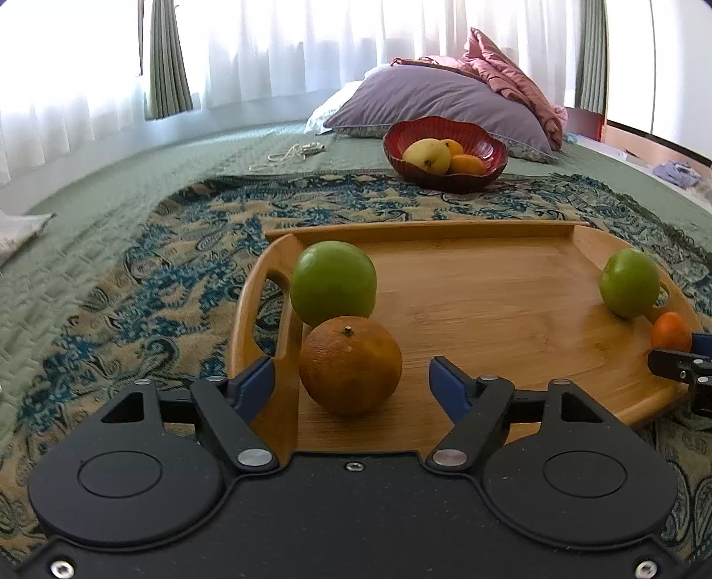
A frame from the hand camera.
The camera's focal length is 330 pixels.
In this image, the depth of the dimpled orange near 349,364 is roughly 14.6 cm.
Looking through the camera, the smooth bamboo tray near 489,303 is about 24.2 cm away.
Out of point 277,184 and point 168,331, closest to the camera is point 168,331.
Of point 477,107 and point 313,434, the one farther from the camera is point 477,107.
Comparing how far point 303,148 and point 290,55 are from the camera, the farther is point 290,55.
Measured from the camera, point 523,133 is 75.8 cm away.
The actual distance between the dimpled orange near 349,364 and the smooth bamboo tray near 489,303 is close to 14.5 cm.
